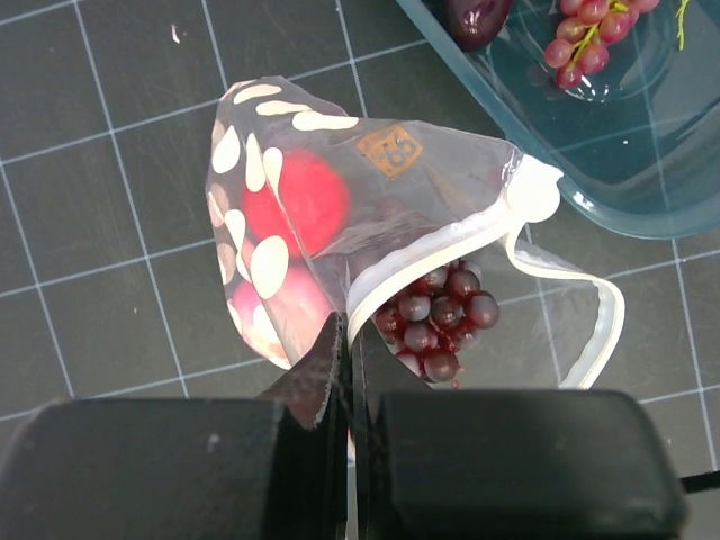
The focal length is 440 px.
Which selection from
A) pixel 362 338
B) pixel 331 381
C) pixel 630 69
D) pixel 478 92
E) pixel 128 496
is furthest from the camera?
pixel 630 69

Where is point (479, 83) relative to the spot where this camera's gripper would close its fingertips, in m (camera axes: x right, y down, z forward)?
(0.076, -0.134, 0.119)

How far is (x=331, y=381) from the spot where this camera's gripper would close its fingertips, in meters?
0.06

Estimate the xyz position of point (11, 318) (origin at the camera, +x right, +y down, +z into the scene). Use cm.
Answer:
(-30.9, 4.1, 38.6)

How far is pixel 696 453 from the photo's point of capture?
36.1 cm

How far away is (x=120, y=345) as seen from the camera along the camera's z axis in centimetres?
38.2

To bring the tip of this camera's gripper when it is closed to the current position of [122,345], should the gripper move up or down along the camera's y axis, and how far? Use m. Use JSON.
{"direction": "down", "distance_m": 0.046}

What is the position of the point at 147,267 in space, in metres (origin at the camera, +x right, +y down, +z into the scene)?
(-0.181, -0.005, 0.373)

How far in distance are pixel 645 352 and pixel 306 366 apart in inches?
13.98

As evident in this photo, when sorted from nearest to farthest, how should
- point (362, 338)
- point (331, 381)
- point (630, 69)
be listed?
point (331, 381)
point (362, 338)
point (630, 69)

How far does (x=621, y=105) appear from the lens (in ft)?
1.10

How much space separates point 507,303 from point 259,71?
10.74 inches

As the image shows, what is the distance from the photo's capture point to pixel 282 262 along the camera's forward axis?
7.33 inches

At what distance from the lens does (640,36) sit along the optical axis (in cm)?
33.0

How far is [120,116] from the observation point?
36.2cm

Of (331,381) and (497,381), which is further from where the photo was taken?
(497,381)

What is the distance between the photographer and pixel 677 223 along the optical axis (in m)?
0.27

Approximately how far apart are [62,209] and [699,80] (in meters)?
0.52

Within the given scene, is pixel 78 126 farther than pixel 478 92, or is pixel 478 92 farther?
pixel 78 126

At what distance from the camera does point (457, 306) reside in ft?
0.89

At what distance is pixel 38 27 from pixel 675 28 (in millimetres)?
501

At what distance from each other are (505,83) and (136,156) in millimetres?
304

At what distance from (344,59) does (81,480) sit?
365mm

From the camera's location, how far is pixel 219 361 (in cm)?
37.8

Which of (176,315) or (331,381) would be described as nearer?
(331,381)

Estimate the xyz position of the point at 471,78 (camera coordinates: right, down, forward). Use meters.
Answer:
(0.068, -0.119, 0.269)

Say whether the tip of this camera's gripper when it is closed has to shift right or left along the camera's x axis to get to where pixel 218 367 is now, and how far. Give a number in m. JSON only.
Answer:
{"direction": "left", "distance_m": 0.119}
